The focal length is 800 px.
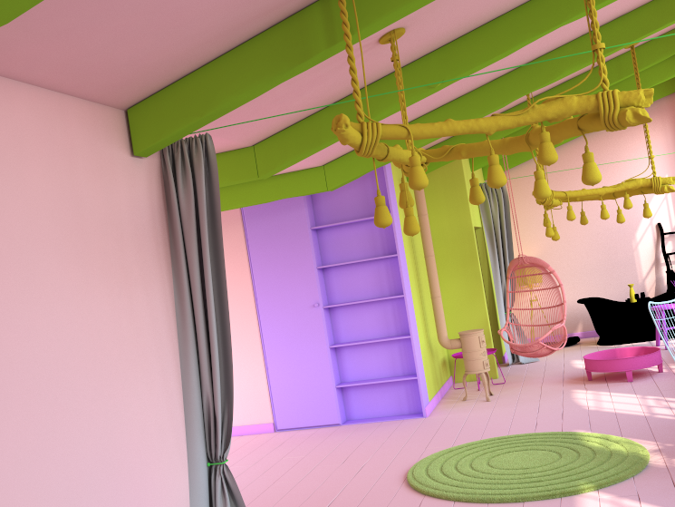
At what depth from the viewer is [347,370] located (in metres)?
9.64

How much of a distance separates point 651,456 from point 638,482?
672 mm

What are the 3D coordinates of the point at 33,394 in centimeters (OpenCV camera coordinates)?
(-135, 62, 353)

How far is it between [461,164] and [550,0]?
5.23 meters

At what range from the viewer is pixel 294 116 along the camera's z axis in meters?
6.34

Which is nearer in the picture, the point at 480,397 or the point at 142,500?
the point at 142,500

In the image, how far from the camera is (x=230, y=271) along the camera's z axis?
9.77 metres

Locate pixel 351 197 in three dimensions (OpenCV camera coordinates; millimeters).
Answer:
(160, -670, 9577)

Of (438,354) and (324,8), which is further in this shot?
(438,354)

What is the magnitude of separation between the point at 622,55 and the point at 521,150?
5.56m

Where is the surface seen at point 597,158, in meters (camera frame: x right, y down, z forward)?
(4.40, -1.61, 13.79)

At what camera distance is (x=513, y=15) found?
19.8ft

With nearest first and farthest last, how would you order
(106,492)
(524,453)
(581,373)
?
(106,492)
(524,453)
(581,373)

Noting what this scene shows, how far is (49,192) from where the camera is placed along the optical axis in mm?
3870

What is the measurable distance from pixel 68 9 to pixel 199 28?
2.79 feet

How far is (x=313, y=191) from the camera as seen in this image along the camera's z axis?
28.3 feet

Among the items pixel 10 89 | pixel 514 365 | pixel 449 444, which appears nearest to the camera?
pixel 10 89

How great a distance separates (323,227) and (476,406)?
2731mm

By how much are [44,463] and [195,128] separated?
207cm

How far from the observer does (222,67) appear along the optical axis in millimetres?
4514

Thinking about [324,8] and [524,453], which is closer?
[324,8]

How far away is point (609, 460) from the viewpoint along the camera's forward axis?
246 inches

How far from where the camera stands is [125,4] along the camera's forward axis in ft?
11.5
